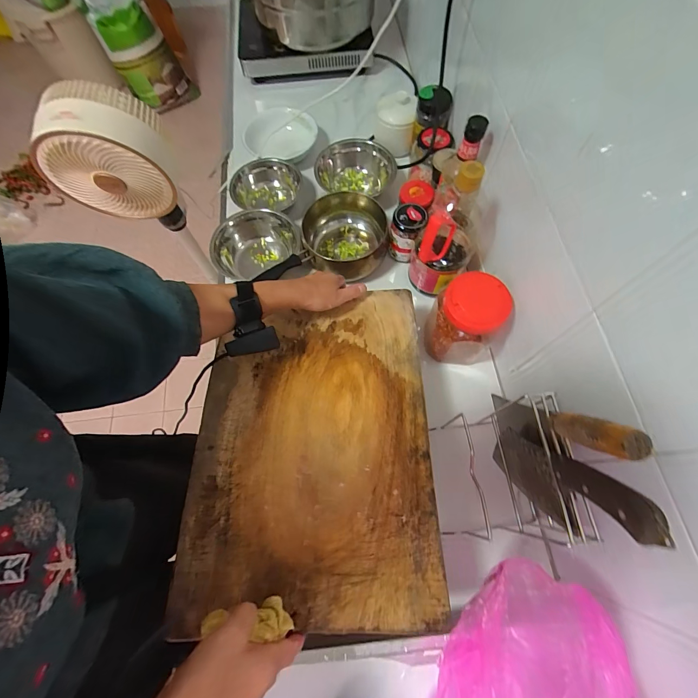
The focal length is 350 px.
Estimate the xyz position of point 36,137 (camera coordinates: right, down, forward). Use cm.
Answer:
(-53.1, -35.9, 58.7)

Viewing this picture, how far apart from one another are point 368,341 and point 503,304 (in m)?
0.205

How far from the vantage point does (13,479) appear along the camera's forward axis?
0.811ft

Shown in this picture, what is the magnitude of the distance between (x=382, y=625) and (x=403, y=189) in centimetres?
67.4

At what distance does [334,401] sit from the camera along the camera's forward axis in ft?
1.645

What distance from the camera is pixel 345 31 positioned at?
838 mm

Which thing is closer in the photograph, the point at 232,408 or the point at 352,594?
the point at 352,594

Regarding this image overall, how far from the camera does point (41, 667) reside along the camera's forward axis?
0.233m

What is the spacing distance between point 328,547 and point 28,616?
264 millimetres

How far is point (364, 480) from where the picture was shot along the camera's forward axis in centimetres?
44.3

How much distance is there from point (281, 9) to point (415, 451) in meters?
0.935

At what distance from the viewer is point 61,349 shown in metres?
0.296

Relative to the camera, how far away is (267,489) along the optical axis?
0.445m

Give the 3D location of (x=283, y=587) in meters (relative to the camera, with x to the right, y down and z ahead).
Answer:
(-0.073, 0.265, 0.384)

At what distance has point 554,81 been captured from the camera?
0.794 m

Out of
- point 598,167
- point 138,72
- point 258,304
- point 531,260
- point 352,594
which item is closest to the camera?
point 352,594

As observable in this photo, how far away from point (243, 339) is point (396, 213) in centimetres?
36.3

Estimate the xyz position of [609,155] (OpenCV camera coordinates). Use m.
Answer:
(0.575, -0.427, 0.763)

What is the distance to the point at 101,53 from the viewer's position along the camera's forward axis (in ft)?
5.304

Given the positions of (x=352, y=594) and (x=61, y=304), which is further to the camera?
(x=352, y=594)

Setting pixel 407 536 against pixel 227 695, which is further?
pixel 407 536

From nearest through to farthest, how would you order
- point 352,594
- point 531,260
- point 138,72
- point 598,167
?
1. point 352,594
2. point 531,260
3. point 598,167
4. point 138,72

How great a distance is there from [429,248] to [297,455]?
383 mm
